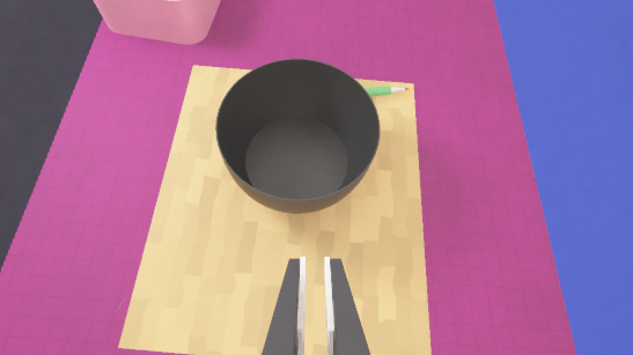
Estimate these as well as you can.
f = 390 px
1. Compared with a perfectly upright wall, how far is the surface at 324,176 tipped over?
about 90 deg
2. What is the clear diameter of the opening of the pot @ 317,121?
about 137 millimetres
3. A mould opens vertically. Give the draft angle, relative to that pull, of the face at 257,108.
about 19 deg
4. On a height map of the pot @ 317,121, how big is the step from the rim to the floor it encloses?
about 73 millimetres
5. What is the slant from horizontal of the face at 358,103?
about 86 deg
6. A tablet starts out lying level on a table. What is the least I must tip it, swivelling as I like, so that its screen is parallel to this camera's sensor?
about 23 deg
